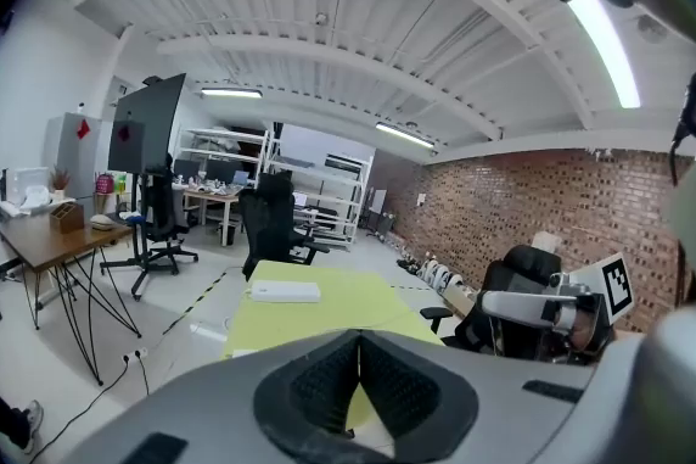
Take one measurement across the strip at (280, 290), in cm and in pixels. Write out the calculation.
True size: about 22.0 cm
Endpoints: (251, 290), (320, 292)
Size in the image = sqrt((320 - 251)^2 + (292 - 290)^2) = 69 px
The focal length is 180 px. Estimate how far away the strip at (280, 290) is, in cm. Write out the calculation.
Distance from the camera = focal length * true size / size in the image = 180 * 22.0 / 69 = 57.4 cm
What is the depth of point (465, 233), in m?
2.815
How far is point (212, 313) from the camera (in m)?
1.194
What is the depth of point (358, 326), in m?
0.518
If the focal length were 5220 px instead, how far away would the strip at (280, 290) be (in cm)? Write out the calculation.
Distance from the camera = focal length * true size / size in the image = 5220 * 22.0 / 69 = 1664.3 cm
